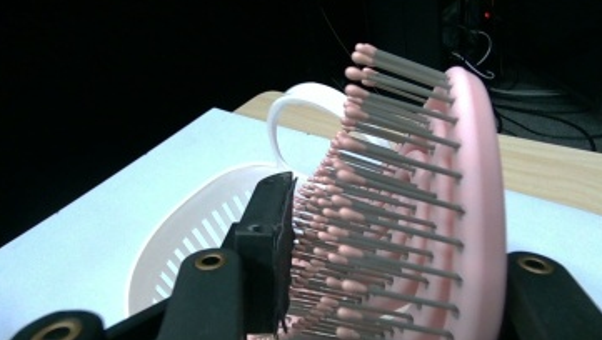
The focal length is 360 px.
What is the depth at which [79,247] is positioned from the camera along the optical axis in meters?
0.373

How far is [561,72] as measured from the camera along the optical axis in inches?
53.52

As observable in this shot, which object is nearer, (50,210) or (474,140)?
(474,140)

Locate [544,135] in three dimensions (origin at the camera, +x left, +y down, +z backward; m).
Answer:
(-0.904, -0.127, -1.304)

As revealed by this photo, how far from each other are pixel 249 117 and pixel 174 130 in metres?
0.648

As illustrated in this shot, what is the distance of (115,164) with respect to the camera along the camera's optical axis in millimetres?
1003

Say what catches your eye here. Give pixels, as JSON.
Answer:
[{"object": "pink hairbrush", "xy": [429, 225]}]

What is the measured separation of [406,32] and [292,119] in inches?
34.24

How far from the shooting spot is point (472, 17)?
1.368 metres

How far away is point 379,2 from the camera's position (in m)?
1.162

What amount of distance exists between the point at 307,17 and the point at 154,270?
4.048ft

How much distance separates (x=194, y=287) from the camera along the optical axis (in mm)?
63

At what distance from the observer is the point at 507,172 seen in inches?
12.65

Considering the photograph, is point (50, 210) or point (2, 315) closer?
point (2, 315)

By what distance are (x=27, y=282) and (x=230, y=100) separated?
0.899m

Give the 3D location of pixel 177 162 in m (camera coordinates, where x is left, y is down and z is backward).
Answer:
(0.150, -0.009, -0.449)

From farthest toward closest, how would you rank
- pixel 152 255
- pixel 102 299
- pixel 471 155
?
pixel 102 299, pixel 152 255, pixel 471 155

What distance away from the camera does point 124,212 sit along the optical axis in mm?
399
